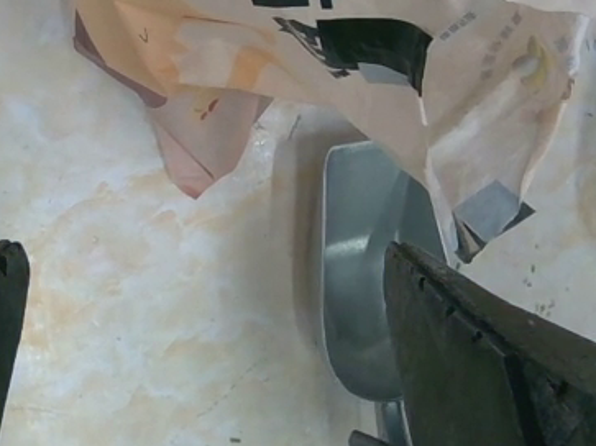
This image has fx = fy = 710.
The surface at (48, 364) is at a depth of 35 cm.
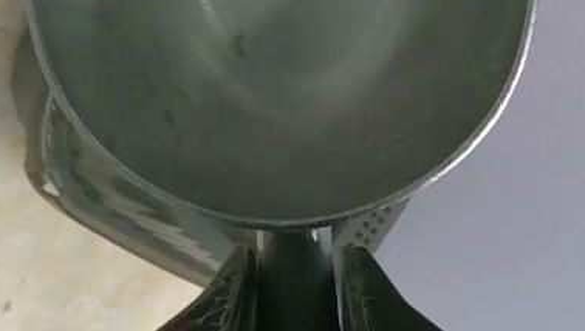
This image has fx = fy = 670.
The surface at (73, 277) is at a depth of 41 cm.
